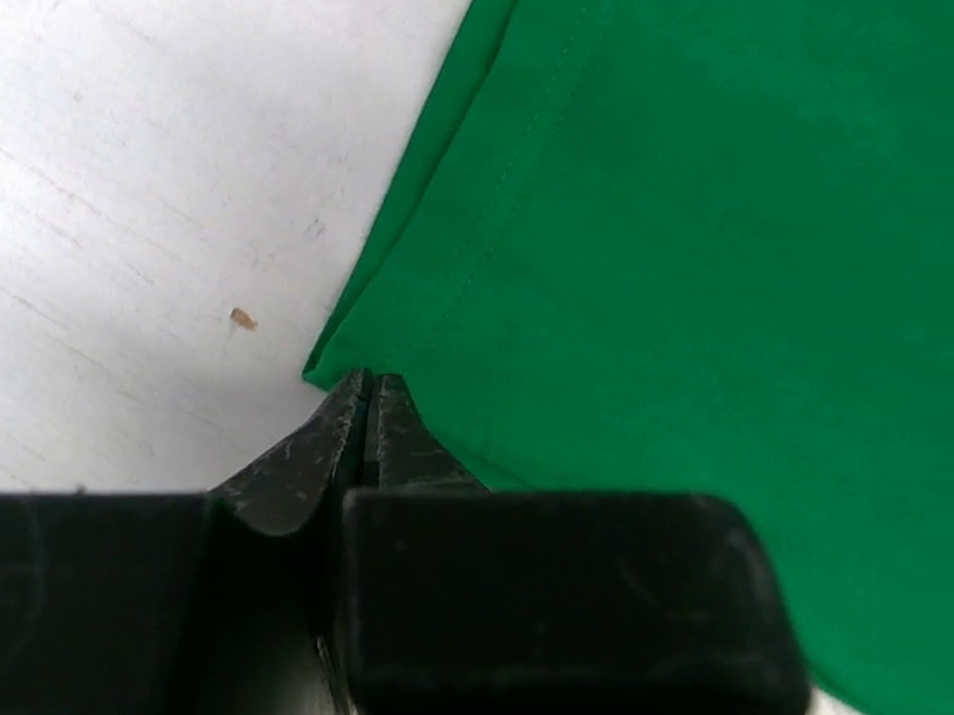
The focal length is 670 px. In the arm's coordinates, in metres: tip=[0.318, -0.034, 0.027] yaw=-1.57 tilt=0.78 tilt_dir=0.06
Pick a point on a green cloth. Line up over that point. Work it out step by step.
Green cloth: pixel (657, 264)
Going straight down, the gripper lands at: (380, 375)
Gap right in the image: about 0.065 m
Gap up in the image: about 0.028 m
Image right, in the arm's axes = (cos(yaw), sin(yaw)) = (cos(-1.57), sin(-1.57)) = (0.001, -1.000)
Image up, in the arm's axes = (-sin(yaw), cos(yaw)) = (1.000, 0.001)
Move = gap right * image right + gap up * image up = 0.065 * (0.001, -1.000) + 0.028 * (1.000, 0.001) = (0.028, -0.065) m
New position = tip + move = (0.318, -0.034) + (0.028, -0.065) = (0.346, -0.099) m
Length of the move = sqrt(0.028^2 + (-0.065)^2) = 0.071 m
Lined up before moving (within 0.02 m)? 0.071 >= 0.02, so no
